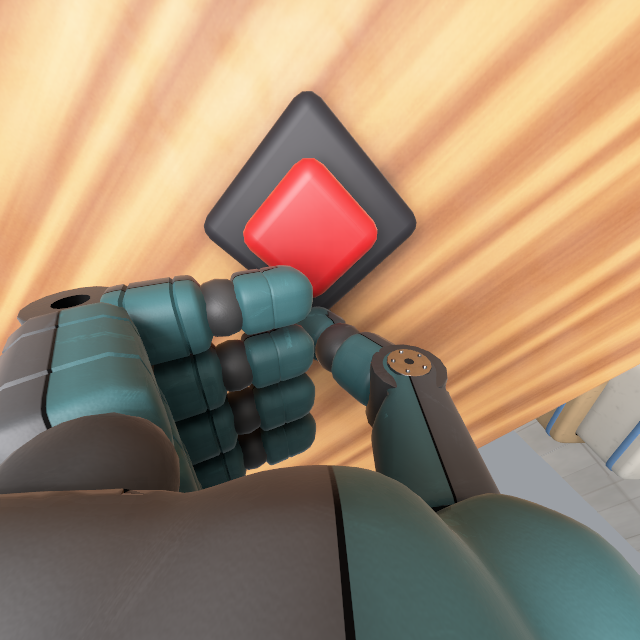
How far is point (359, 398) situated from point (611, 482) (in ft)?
8.29

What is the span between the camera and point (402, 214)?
163mm

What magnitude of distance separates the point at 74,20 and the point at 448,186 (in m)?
0.21

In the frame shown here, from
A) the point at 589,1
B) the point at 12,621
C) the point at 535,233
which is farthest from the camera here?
the point at 535,233

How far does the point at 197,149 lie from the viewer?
0.532ft

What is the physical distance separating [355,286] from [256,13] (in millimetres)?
156

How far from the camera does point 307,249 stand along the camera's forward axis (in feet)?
0.48

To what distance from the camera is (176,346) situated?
93mm

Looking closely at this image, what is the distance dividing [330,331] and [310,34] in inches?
5.93

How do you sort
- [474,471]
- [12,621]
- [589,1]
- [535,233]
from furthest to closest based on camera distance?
[535,233] → [589,1] → [474,471] → [12,621]

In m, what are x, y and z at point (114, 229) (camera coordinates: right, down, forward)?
(-0.137, -0.060, 0.183)

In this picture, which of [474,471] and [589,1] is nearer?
[474,471]

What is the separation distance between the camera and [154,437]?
0.05 meters

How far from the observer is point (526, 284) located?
0.21 metres

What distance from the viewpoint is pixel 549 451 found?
1.50m

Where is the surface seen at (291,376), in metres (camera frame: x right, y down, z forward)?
(-0.013, 0.026, 0.125)

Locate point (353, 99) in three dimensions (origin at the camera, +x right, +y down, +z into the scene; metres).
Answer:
(0.019, -0.122, 0.152)

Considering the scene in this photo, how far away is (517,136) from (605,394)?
0.74 meters

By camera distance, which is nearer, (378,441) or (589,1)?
(378,441)

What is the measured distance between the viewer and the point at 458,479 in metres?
0.07

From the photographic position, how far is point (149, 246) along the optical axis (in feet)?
0.62

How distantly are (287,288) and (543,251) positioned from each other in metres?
0.20

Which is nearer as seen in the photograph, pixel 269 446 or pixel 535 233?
pixel 269 446
